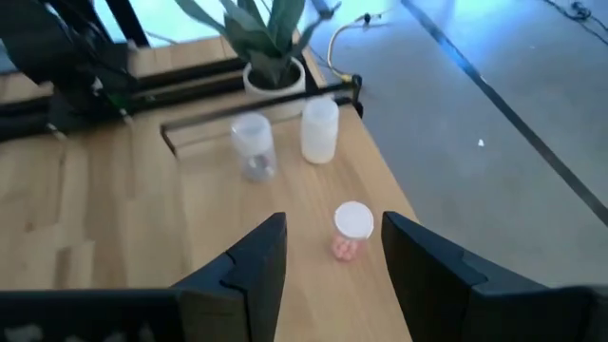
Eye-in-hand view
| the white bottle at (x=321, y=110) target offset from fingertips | Left by 0.001 m; up by 0.012 m; forward by 0.169 m |
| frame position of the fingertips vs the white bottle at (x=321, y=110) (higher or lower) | Lower |
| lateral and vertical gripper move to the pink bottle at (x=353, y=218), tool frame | Right by 0.019 m; down by 0.047 m |
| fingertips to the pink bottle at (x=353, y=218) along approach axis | 0.089 m |
